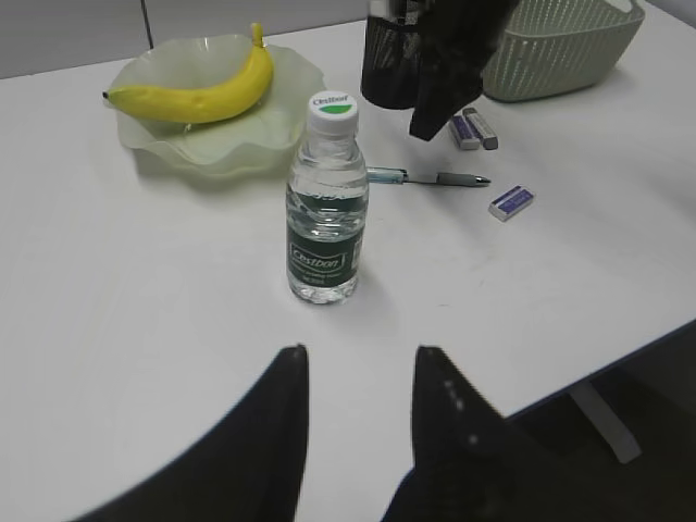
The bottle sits 13.9 in from the camera.
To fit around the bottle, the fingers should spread 2.2 in.
